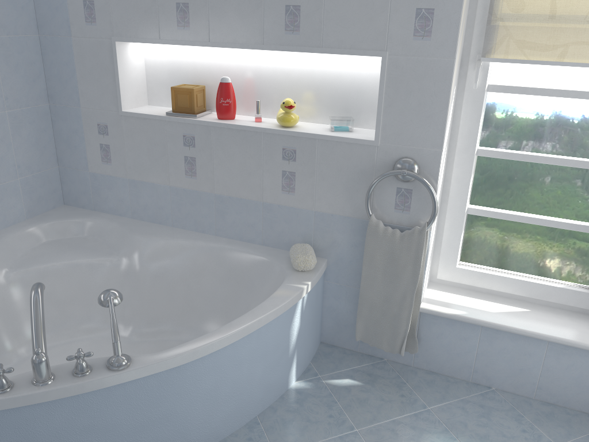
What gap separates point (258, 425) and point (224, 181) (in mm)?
1069

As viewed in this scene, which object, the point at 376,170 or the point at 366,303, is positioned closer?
the point at 376,170

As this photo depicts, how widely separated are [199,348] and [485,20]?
1.57 m

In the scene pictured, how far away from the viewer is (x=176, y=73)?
249 centimetres

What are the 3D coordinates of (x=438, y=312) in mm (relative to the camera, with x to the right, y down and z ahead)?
(602, 383, 2130)

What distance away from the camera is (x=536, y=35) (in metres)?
1.84

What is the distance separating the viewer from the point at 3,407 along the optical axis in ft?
4.70

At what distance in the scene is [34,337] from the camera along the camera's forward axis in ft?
4.91

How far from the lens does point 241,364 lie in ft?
6.04

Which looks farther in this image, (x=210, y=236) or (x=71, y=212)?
(x=71, y=212)

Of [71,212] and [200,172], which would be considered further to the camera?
[71,212]

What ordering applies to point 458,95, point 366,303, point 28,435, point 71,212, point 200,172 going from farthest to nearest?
1. point 71,212
2. point 200,172
3. point 366,303
4. point 458,95
5. point 28,435

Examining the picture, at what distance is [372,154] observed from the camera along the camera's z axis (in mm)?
2049

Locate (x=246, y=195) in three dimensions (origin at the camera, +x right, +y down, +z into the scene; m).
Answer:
(-0.22, -0.12, 2.35)

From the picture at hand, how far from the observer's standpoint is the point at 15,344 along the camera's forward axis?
2.24 metres

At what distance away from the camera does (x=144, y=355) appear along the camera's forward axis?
63.6 inches

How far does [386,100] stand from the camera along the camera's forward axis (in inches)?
76.9

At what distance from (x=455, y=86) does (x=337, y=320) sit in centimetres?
115

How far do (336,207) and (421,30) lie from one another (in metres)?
0.77

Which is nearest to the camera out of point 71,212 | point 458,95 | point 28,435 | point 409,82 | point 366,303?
point 28,435

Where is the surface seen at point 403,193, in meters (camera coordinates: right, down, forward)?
(0.44, -0.11, 2.05)

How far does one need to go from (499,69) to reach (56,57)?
205 centimetres

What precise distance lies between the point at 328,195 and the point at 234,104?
0.60 meters
